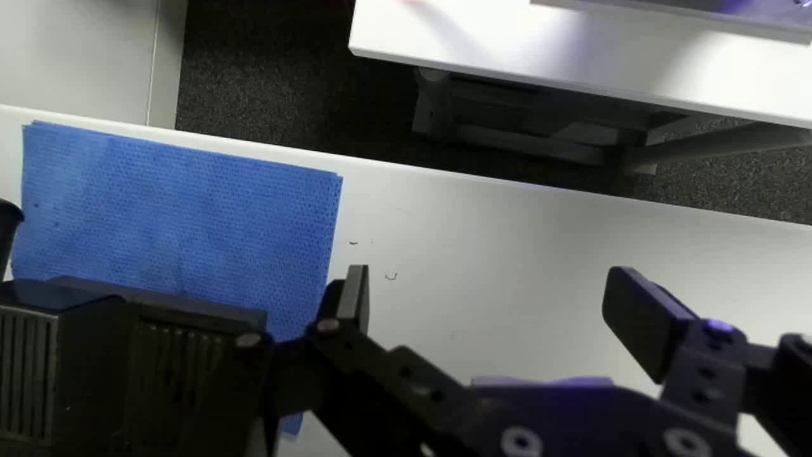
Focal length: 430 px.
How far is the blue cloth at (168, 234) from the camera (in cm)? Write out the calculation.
Real size ≈ 11.5 cm
Edges: (159, 291), (184, 148)
Size in pixels = √((184 − 159)² + (291 − 148)²) = 145 px
Depth = focal length × real size ÷ size in pixels = 430 × 11.5 ÷ 145 = 34.1 cm
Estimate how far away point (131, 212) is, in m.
0.345
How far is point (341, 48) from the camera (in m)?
1.269
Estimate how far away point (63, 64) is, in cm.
99.0
